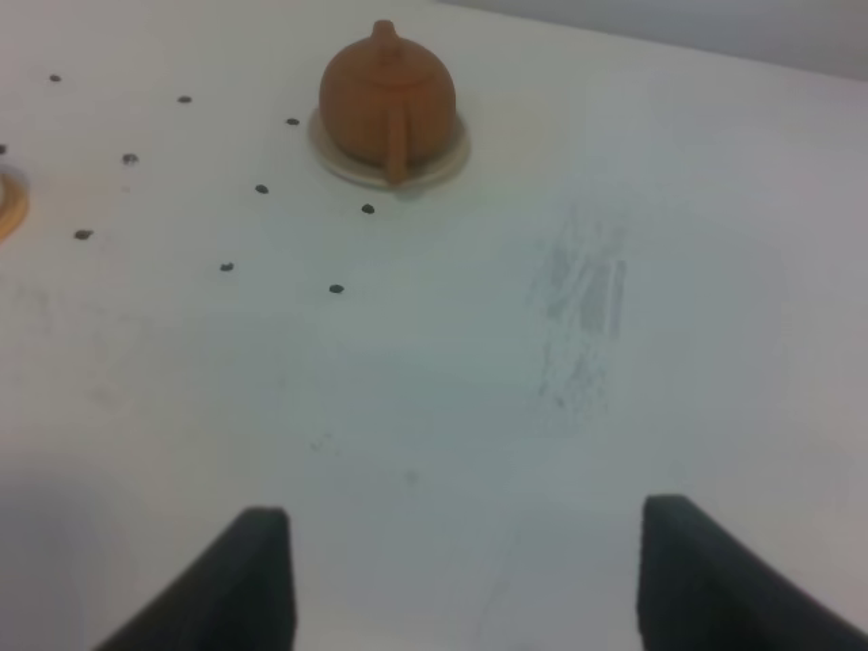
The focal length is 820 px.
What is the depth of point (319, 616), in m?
0.354
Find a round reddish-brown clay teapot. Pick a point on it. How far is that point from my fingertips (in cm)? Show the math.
Where the fingertips would meet: pixel (453, 533), depth: about 12.0 cm
Round reddish-brown clay teapot: pixel (387, 94), depth: about 50.2 cm
Forward = object depth - fingertip depth = 50.2 - 12.0 = 38.2 cm
Right of the fingertips: about -3.2 cm
Down from the fingertips: about -17.1 cm
Total distance = sqrt(forward^2 + right^2 + down^2) = sqrt(38.2^2 + (-3.2)^2 + (-17.1)^2) = 42.0 cm
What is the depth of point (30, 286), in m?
0.453
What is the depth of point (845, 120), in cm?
61.8
